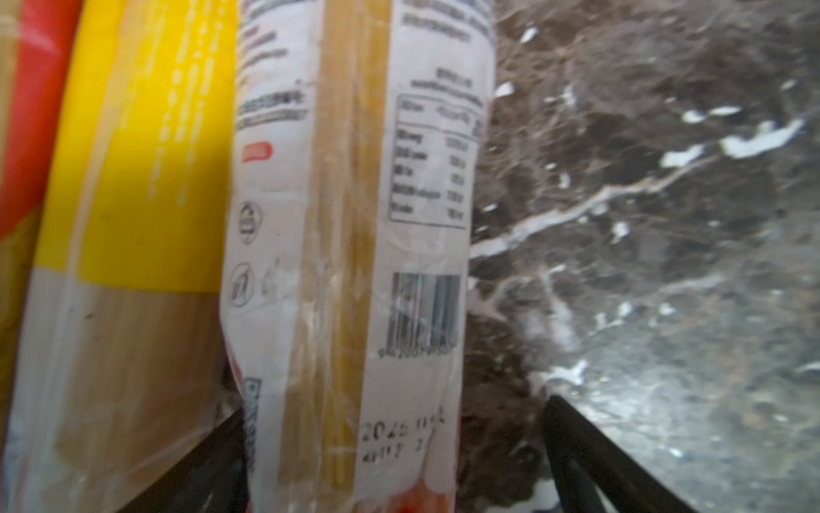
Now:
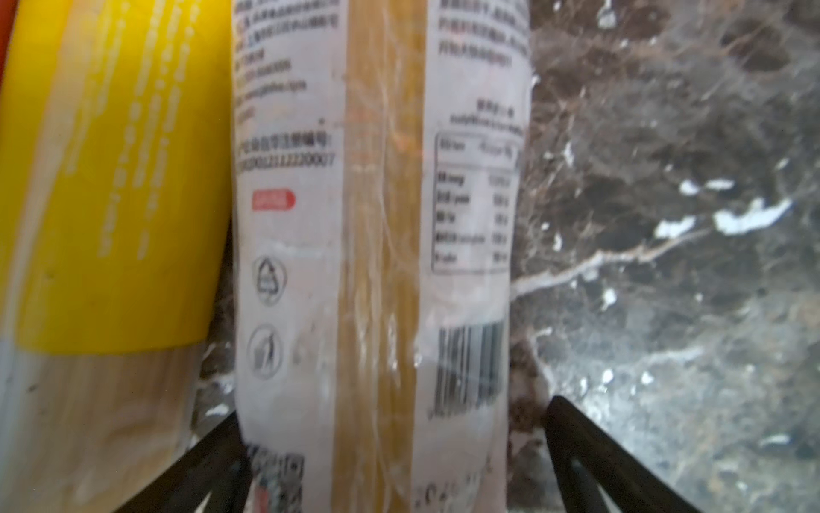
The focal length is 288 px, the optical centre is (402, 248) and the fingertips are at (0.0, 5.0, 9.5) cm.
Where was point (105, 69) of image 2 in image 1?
[152, 42]
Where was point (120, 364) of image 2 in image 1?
[161, 301]
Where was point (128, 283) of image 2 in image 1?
[168, 227]
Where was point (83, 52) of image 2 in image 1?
[134, 30]
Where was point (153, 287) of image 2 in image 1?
[189, 233]
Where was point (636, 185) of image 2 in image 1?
[639, 119]
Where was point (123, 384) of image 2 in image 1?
[163, 320]
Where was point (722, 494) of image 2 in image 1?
[760, 428]
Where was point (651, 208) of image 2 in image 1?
[656, 140]
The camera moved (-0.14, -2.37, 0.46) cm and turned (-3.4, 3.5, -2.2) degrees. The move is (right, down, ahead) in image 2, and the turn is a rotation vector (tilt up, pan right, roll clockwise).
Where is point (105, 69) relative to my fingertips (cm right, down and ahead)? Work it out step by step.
Match in image 1: (152, 42)
Lens distortion: small
Without the rotation = (152, 42) rotated by (3.4, -3.5, 2.2) degrees = (115, -10)
Disparity in y = -10 - 69 = -79 px
Pixels from centre = -10 - 248 = -258 px
Depth = (focal length * move down - pixels from centre * move ahead) / disparity = (288 * (-2.37) - (-258) * 0.46) / (-79) = (-682.56 - (-118.68)) / (-79) = -563.88 / (-79) = 7.1 cm
Right of the camera ≈ -7.4 cm
Down from the camera ≈ -4.2 cm
Offset = (right, down, depth) - fingertips = (-7.4, -4.2, 7.1) - (0.0, 5.0, 9.5) = (-7.4, -9.2, -2.4) cm
Between the fingers? no
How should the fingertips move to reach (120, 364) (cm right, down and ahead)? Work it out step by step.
Match in image 1: (161, 301)
Lens distortion: small
Without the rotation = (161, 301) rotated by (3.4, -3.5, 2.2) degrees = (130, 276)
Disparity in y = 276 - 364 = -88 px
Pixels from centre = 276 - 248 = 28 px
Depth = (focal length * move down - pixels from centre * move ahead) / disparity = (288 * (-2.37) - 28 * 0.46) / (-88) = (-682.56 - 12.88) / (-88) = -695.44 / (-88) = 7.9 cm
Right of the camera ≈ -7.8 cm
Down from the camera ≈ 3.0 cm
Offset = (right, down, depth) - fingertips = (-7.8, 3.0, 7.9) - (0.0, 5.0, 9.5) = (-7.8, -2.0, -1.6) cm
Between the fingers? no
